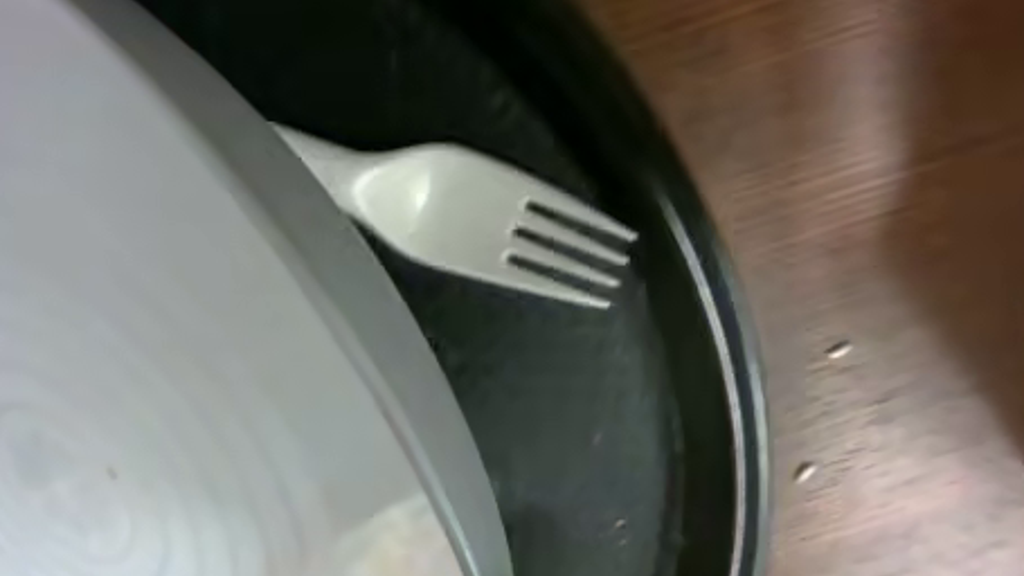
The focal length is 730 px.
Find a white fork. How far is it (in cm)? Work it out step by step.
Position in the image: (475, 212)
Opposite edges: (428, 264), (473, 152)
Size in pixels = √((473 - 428)² + (264 - 152)²) = 121 px
True size ≈ 2.6 cm
Distance = focal length × true size / size in pixels = 730 × 2.6 / 121 = 15.7 cm
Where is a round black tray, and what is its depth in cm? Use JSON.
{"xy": [719, 406], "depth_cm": 18.1}
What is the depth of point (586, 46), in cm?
15.0
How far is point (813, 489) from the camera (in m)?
0.204
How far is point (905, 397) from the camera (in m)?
0.195
